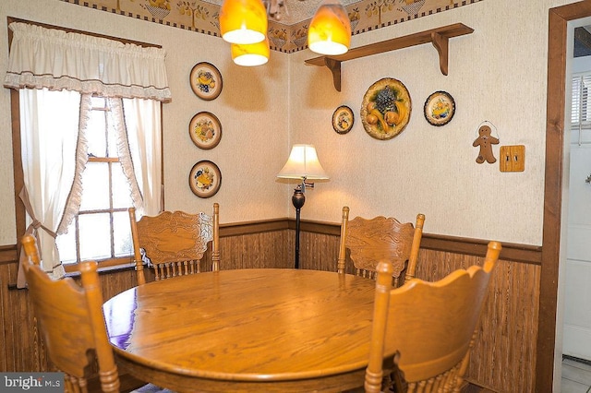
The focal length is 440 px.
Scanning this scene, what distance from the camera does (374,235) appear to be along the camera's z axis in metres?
2.41

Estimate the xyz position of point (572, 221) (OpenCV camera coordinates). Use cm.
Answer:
(214, 20, 340)

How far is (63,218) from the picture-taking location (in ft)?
8.71

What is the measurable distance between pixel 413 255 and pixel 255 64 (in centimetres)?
120

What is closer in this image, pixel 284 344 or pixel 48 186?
pixel 284 344

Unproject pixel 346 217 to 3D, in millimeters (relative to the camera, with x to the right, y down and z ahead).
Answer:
(297, 120, 2551)

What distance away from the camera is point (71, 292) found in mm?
1114

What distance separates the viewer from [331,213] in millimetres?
3625

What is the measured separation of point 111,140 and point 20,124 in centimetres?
54

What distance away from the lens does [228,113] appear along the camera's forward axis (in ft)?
11.5

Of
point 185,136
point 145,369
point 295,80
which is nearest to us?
point 145,369

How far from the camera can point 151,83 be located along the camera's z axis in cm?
294

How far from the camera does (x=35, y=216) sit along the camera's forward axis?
2.54 m

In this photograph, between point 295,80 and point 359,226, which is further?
point 295,80

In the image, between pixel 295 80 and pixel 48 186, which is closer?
pixel 48 186

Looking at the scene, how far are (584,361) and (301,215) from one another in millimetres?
2449

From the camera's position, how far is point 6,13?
2.45 metres

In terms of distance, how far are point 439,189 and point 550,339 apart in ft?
3.50

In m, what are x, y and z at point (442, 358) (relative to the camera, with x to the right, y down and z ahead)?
(0.38, 0.42, 1.14)

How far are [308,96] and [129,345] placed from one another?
110 inches

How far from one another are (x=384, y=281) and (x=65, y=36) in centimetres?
250

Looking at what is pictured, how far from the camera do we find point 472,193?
274 cm

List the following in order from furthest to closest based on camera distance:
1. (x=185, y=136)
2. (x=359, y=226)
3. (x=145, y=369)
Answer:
(x=185, y=136)
(x=359, y=226)
(x=145, y=369)
